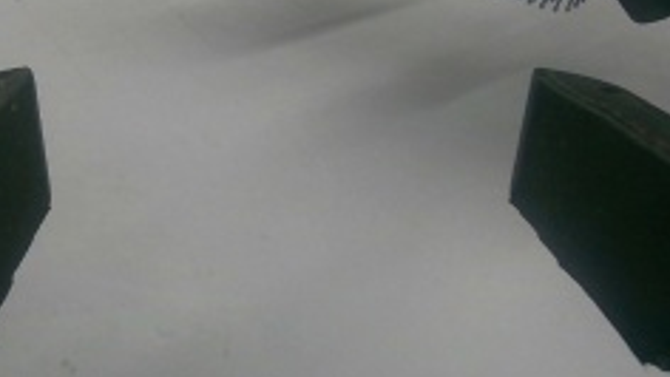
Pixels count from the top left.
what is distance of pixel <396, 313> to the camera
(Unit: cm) 19.7
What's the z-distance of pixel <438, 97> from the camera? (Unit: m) 0.282
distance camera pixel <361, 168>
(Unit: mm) 237
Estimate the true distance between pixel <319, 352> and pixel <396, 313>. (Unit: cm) 3.0
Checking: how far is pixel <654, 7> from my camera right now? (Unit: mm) 240
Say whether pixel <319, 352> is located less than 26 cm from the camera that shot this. yes
